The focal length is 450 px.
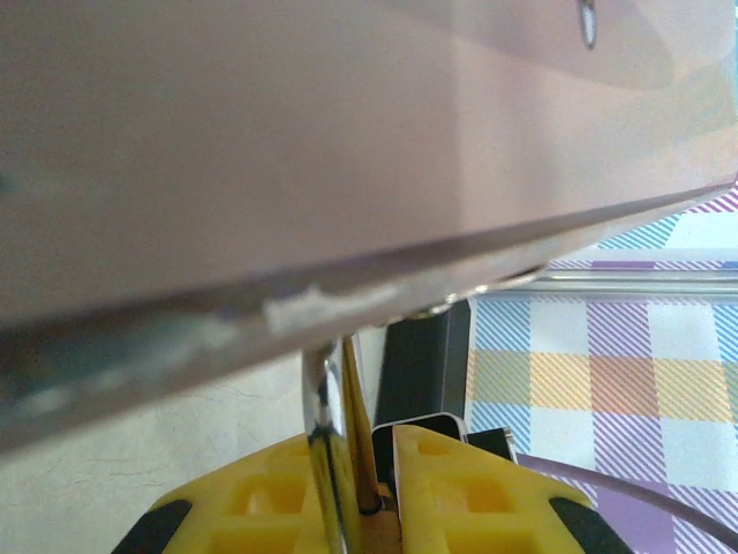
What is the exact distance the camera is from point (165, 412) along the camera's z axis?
7.33 inches

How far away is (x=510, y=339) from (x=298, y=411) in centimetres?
53.7

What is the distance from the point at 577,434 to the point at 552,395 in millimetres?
64

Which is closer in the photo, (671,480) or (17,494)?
(17,494)

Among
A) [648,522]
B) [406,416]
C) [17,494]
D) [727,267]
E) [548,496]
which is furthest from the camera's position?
[727,267]

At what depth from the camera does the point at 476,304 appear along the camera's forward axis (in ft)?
2.62

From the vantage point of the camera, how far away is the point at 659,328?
2.282 ft

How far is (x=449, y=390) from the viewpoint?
0.50 meters

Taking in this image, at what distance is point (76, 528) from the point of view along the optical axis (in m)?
0.15

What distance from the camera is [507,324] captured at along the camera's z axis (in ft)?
2.52

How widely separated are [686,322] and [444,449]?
78.1 centimetres

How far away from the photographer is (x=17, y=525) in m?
0.13

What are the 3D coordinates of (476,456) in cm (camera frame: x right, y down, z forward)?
(1.9, 2.9, 7.5)

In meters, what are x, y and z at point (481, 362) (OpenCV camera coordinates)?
(0.198, 0.140, 0.752)

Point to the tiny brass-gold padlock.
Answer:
[326,403]

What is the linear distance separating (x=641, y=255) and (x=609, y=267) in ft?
0.18

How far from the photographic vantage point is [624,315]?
71.9 centimetres

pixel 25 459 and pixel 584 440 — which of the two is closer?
pixel 25 459
